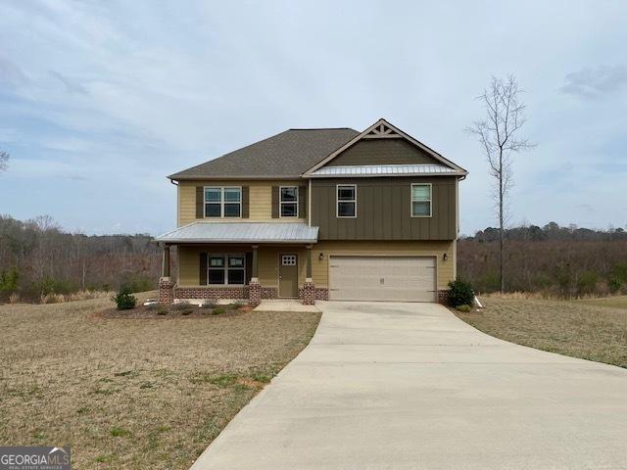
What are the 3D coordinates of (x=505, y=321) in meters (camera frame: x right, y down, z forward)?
(6.51, 2.95, 16.38)

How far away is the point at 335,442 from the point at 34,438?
124 inches

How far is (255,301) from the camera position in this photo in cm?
1892

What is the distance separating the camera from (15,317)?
1858 cm

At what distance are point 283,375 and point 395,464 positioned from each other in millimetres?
3879

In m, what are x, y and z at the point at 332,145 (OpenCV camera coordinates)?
(0.94, -4.39, 23.62)

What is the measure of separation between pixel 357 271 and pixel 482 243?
4597cm

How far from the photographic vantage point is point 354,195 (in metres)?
20.3

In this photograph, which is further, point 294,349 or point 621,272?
point 621,272

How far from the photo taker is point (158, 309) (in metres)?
17.5

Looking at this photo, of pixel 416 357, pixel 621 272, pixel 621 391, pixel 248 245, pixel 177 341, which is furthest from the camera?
pixel 621 272

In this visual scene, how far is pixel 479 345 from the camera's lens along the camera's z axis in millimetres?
11648

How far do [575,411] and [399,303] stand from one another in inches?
552

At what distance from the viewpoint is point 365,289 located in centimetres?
2038

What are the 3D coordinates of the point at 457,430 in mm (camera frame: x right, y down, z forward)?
(1539, 2095, 5168)

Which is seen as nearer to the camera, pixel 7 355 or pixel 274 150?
pixel 7 355

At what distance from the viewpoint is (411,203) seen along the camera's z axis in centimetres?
1998

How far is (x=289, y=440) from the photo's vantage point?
4.95m

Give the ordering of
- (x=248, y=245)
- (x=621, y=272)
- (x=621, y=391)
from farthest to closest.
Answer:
1. (x=621, y=272)
2. (x=248, y=245)
3. (x=621, y=391)

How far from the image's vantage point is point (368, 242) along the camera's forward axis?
803 inches

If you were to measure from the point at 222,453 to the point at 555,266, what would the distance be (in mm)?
45381

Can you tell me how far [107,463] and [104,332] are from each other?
1056cm

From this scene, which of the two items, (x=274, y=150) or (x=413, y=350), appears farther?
(x=274, y=150)
